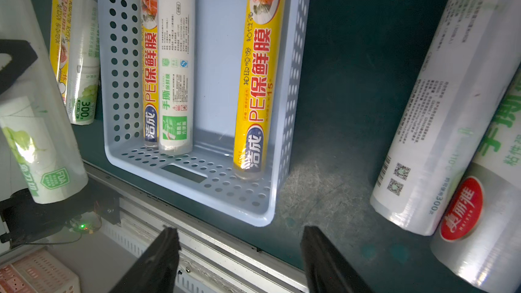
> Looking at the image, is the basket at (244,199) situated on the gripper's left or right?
Right.
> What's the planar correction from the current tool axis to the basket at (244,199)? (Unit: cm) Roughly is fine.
1 centimetre right and 7 centimetres down.
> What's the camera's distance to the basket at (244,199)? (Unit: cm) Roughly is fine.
About 21 centimetres.
